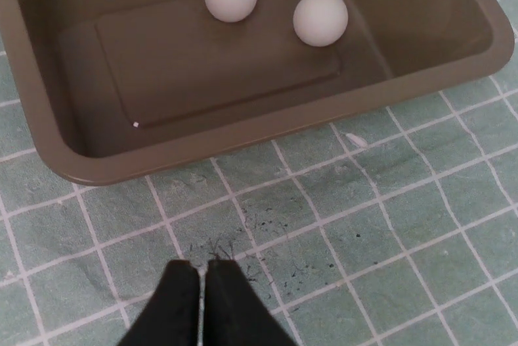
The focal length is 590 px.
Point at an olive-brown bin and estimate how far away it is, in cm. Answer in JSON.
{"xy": [17, 77], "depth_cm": 31.7}
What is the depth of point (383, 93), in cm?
34.1
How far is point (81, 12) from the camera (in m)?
0.442
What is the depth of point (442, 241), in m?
0.408
